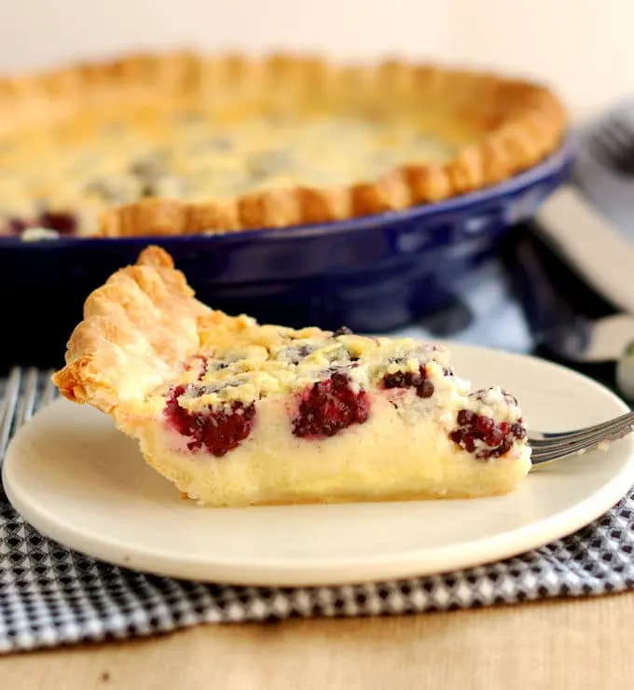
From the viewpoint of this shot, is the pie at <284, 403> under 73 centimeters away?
Yes.

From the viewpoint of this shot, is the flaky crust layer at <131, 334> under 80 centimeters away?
Yes.

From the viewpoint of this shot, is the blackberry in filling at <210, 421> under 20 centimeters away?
No.

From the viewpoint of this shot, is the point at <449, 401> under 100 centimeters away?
Yes.

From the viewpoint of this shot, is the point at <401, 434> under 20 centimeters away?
No.

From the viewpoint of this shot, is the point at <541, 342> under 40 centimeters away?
No.

